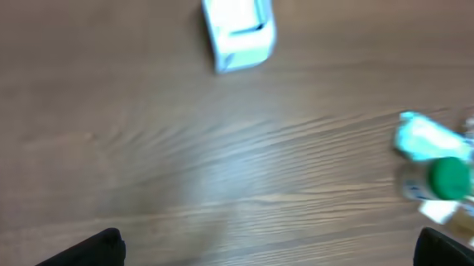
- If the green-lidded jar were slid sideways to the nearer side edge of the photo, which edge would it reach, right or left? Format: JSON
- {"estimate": "right"}
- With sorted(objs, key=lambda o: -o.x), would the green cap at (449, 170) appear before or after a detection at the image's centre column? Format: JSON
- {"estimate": "before"}
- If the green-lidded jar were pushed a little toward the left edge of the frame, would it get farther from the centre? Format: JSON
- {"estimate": "no"}
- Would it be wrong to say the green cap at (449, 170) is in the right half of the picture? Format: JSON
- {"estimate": "no"}
